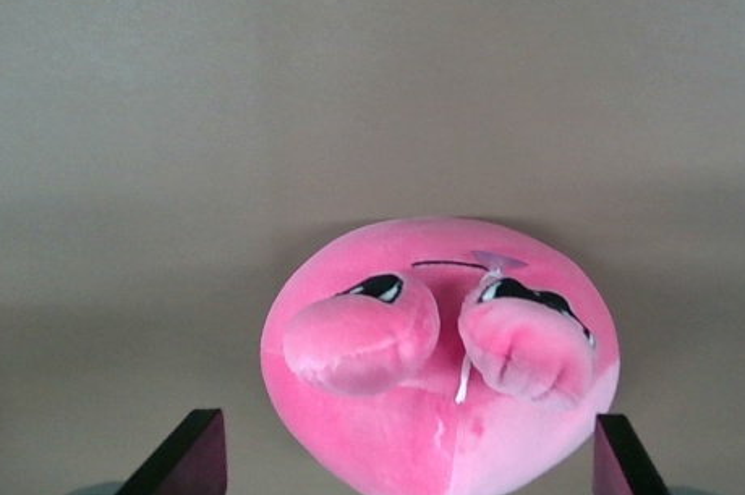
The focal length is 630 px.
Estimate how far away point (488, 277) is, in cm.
26.0
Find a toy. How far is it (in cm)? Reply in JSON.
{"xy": [441, 351], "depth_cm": 24.9}
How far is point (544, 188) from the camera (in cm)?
38.9
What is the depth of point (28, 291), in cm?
40.0
